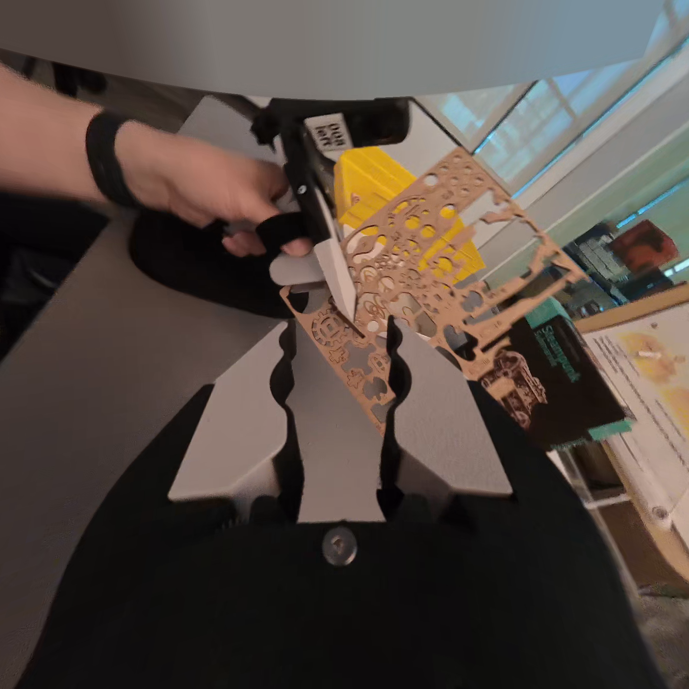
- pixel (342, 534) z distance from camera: 2 in
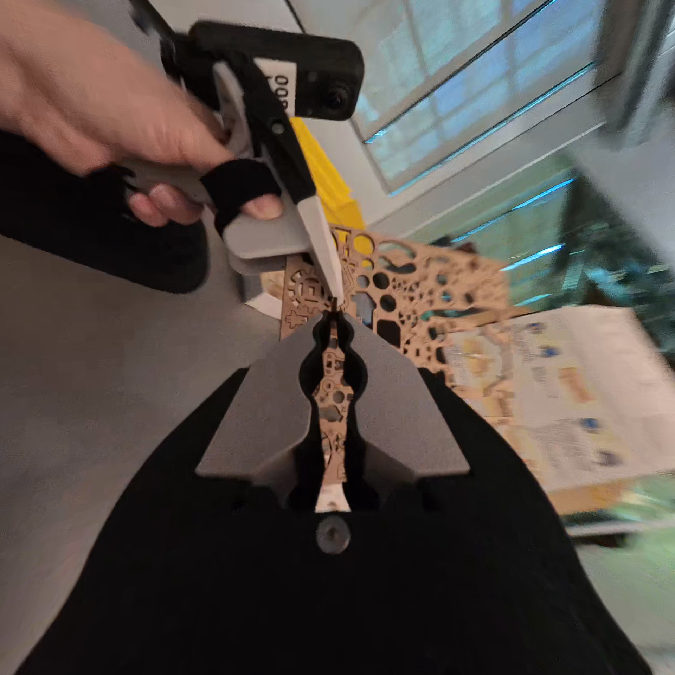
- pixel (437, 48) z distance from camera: 91 in
